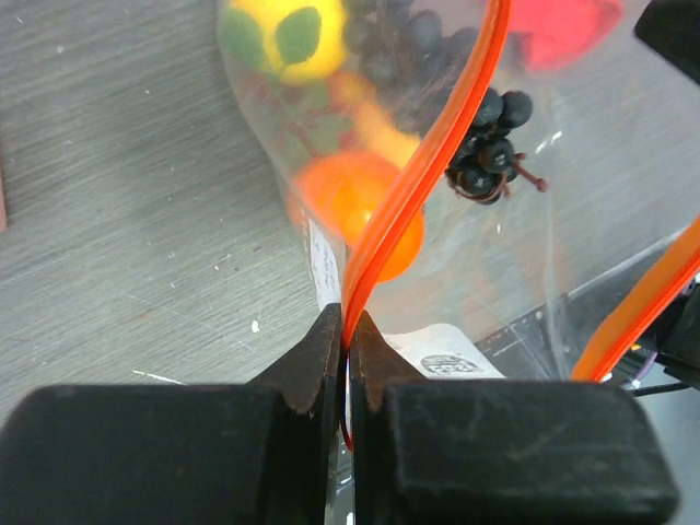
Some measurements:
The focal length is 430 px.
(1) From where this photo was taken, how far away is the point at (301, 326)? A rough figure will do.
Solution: 36 cm
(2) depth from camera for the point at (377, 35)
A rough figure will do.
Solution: 32 cm
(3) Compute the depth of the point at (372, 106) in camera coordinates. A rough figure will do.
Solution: 33 cm
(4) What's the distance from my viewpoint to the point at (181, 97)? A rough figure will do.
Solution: 30 cm
